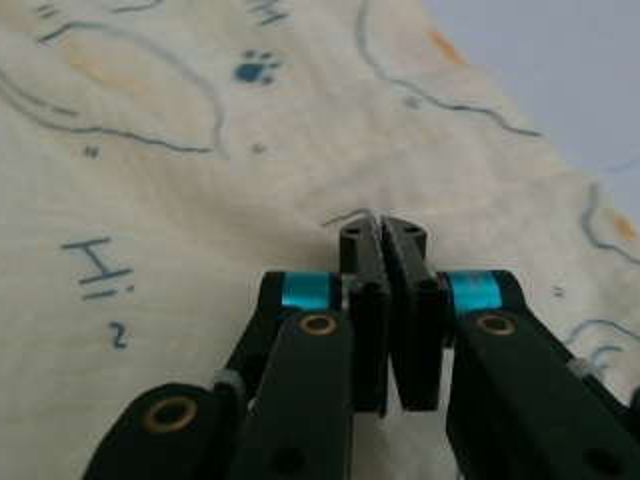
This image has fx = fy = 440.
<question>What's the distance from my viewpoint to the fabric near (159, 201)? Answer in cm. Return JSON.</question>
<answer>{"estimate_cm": 11.6}</answer>
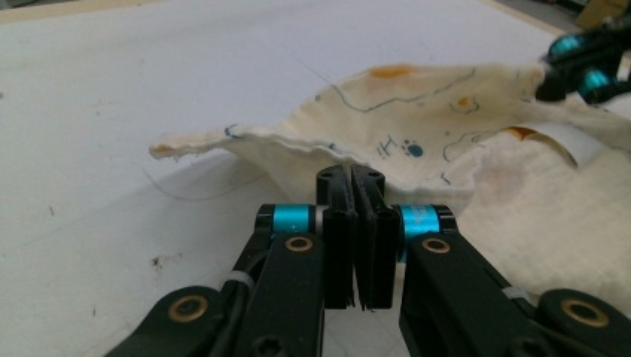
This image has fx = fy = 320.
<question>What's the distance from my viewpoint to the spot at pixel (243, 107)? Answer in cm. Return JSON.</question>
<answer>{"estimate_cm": 21.4}</answer>
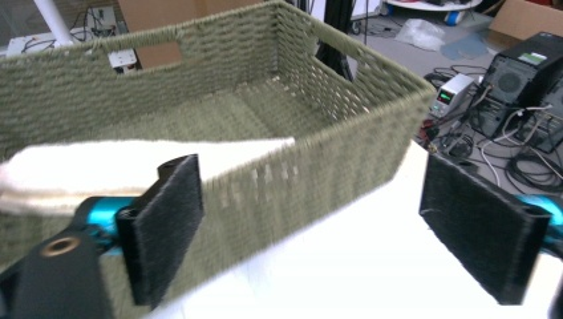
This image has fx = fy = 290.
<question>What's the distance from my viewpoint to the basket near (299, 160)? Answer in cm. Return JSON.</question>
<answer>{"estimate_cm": 20.0}</answer>
